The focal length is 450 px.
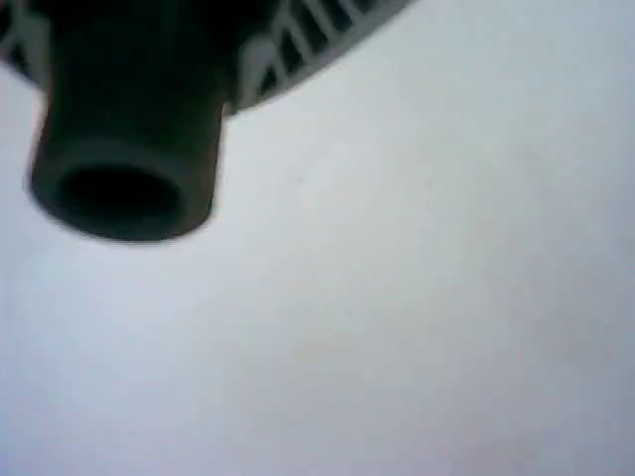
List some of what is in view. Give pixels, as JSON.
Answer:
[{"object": "dark sleeve", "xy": [125, 159]}]

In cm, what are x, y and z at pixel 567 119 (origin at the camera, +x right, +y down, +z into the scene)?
(10.7, -4.7, 19.0)

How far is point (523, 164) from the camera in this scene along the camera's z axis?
198 millimetres

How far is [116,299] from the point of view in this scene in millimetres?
250

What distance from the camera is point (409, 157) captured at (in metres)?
0.205

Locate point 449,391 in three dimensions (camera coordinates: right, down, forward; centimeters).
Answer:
(7.0, 8.2, 23.0)

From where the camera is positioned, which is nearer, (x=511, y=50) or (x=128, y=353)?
(x=511, y=50)

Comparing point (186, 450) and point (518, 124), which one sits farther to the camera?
point (186, 450)

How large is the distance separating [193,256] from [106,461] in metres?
0.153

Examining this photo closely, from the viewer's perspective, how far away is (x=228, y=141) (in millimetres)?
216

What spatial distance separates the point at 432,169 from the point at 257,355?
0.133 m

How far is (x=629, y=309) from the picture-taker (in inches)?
8.09

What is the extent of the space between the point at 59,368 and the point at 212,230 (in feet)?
0.441

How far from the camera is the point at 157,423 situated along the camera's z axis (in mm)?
266

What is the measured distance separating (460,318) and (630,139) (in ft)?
0.348

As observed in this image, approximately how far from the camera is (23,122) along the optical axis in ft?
0.760

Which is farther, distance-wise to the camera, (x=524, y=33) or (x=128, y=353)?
(x=128, y=353)

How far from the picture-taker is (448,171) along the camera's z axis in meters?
0.204
